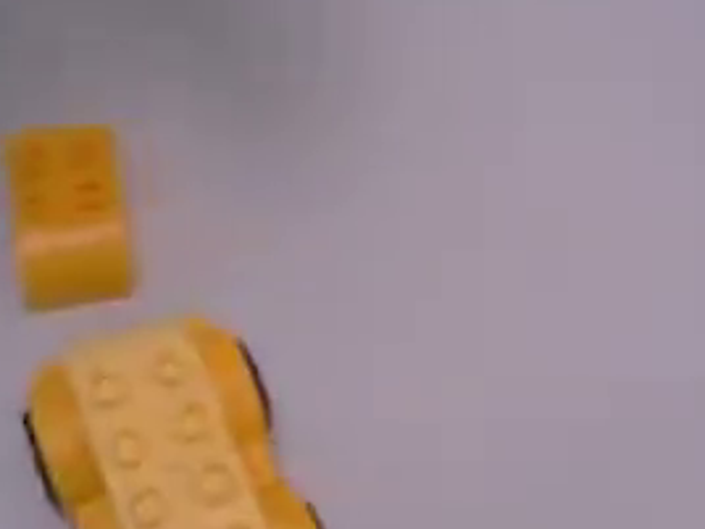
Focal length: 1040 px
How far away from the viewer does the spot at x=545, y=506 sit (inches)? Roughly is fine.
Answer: 11 inches
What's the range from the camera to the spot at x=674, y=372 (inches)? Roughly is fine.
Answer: 12 inches
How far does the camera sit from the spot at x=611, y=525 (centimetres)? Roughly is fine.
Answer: 28 centimetres
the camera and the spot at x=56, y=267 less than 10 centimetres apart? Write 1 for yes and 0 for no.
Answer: 0
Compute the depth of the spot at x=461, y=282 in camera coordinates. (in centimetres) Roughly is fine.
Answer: 32 centimetres
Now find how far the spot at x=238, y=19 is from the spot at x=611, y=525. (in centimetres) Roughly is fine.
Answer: 21 centimetres
